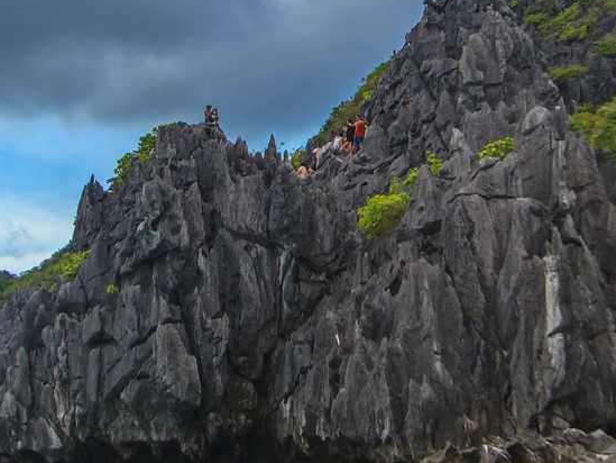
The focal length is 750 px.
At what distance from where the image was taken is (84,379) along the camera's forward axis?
50.2m

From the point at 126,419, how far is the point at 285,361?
399 inches

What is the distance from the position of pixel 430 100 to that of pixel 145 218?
26.4 metres

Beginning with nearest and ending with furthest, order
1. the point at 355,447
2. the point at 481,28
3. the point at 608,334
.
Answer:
the point at 608,334
the point at 355,447
the point at 481,28

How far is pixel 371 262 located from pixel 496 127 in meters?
16.0

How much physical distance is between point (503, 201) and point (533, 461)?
15118 millimetres

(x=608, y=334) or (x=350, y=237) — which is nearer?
(x=608, y=334)

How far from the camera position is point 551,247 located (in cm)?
3526

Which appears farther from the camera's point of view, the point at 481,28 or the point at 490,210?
the point at 481,28

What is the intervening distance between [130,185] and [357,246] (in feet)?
62.1

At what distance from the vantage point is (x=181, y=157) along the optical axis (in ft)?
183

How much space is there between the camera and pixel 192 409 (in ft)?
150

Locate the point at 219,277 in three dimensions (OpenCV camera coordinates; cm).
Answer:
(-571, 295, 4977)

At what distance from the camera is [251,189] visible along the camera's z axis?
51.7 metres

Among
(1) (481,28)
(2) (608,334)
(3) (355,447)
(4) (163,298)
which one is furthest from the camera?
(1) (481,28)

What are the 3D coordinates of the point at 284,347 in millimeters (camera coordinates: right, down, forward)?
(-1461, 7400, 48480)

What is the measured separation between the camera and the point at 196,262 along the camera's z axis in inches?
1965

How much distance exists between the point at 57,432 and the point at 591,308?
1417 inches

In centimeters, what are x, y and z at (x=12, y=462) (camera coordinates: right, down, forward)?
(-2238, 1757, 5993)

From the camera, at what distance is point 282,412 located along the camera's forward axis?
152 ft

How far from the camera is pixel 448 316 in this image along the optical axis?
36505mm

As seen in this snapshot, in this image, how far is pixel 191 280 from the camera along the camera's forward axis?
163ft

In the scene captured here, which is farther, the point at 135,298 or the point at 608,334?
the point at 135,298
